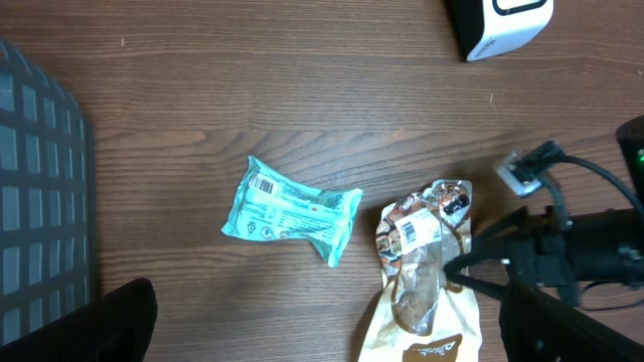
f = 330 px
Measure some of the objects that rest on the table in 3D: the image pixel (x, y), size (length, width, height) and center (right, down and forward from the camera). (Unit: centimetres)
1. teal plastic wrapper: [268, 206]; [12.2, 8.2, 3.9]; [-3.0, 3.2, 34.0] cm

